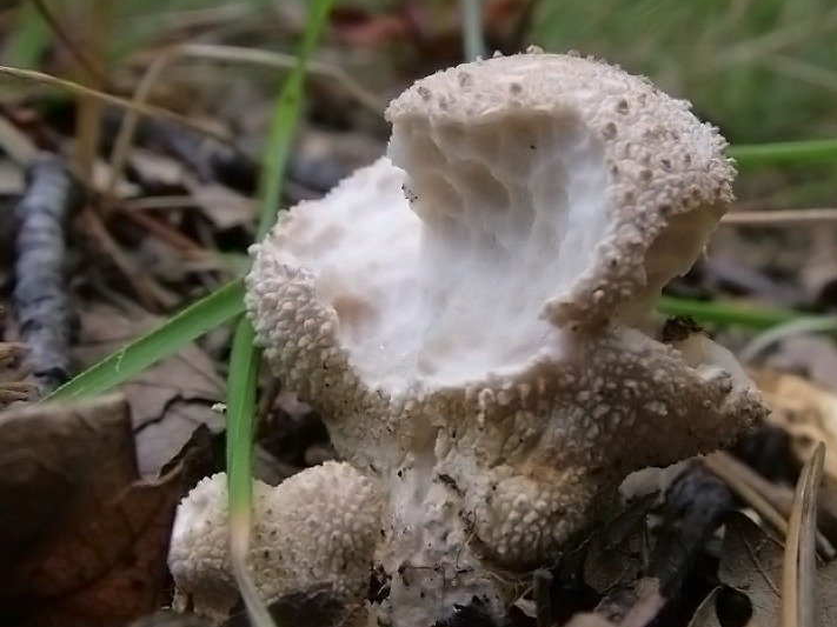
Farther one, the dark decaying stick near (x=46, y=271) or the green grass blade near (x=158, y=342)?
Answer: The dark decaying stick.
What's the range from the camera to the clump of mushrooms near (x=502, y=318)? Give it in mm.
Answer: 135 mm.
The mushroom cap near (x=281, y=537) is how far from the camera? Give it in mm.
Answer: 130 mm.
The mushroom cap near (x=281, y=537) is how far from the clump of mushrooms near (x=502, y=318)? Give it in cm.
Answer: 2.9 cm.
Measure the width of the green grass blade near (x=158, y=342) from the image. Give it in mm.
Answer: 3 mm.
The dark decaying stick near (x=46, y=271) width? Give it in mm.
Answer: 6 mm.
